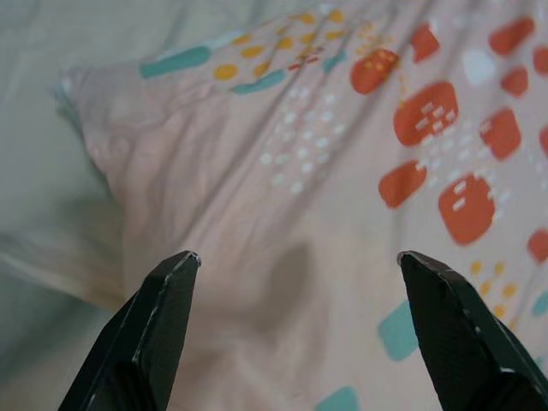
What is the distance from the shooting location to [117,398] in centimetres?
6.8

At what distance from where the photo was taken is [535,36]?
0.713 ft

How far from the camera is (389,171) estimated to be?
188 mm

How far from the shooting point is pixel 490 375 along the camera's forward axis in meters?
0.067

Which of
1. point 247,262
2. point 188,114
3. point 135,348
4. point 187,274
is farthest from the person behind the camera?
point 188,114

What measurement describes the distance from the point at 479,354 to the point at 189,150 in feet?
0.622

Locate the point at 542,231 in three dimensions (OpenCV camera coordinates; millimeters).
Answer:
(147, 17, 186)

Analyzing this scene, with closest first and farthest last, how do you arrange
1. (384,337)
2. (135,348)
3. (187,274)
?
1. (135,348)
2. (187,274)
3. (384,337)

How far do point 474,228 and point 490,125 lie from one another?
6.1 centimetres

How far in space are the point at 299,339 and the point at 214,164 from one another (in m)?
0.110

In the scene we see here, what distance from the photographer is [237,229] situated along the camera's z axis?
19.2 cm

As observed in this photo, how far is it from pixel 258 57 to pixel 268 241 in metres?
0.141

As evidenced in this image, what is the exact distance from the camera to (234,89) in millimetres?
233

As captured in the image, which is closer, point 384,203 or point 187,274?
point 187,274

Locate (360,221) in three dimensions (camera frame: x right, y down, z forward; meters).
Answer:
(0.045, 0.010, 0.179)

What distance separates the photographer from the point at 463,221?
18.0 cm

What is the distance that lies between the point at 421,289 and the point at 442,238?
88 millimetres

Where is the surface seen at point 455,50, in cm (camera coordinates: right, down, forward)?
(11.4, -9.3, 21.3)

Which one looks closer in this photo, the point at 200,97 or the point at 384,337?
the point at 384,337

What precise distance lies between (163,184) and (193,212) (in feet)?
0.111

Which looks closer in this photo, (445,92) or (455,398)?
(455,398)

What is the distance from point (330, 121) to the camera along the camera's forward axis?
205 mm

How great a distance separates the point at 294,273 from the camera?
0.580ft
